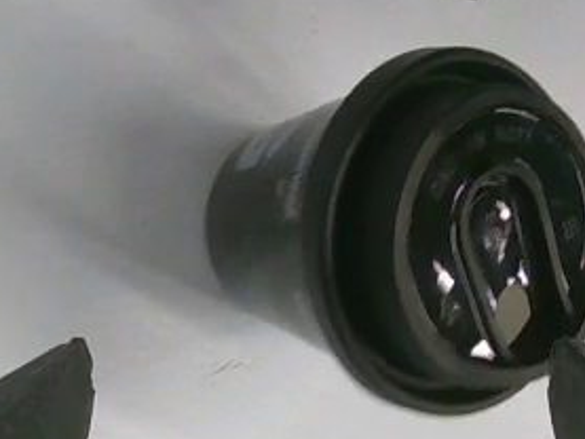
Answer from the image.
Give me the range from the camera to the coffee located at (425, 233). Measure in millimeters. 181 mm.
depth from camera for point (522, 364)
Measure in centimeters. 19.2 cm.
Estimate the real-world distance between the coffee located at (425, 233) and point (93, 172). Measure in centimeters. 11.6 cm.
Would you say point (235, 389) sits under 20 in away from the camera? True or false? True.
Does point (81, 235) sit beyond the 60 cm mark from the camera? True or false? False.
